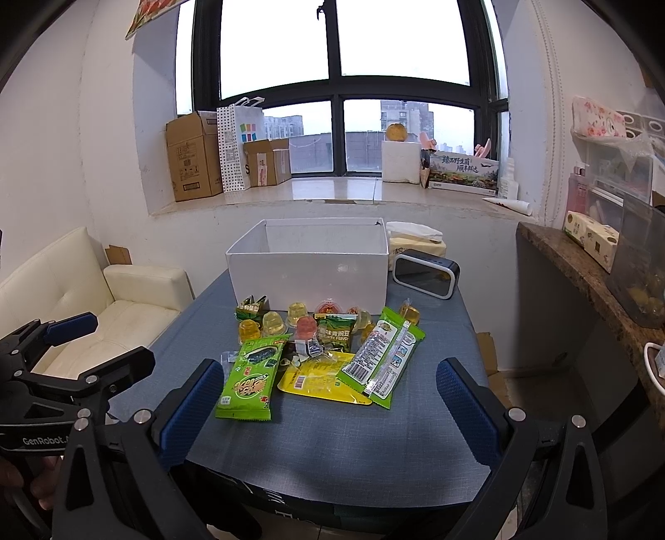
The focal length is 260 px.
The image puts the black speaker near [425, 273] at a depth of 0.484 m.
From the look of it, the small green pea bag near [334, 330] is 0.388 m from the camera.
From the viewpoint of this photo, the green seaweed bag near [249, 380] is 0.301 m away.
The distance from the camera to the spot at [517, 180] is 0.673 m.
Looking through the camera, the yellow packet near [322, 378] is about 0.320 m away.
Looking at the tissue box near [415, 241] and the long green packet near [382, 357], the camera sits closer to the long green packet.
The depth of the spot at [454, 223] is 0.663 m.
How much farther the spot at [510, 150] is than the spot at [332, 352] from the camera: 0.327 m.
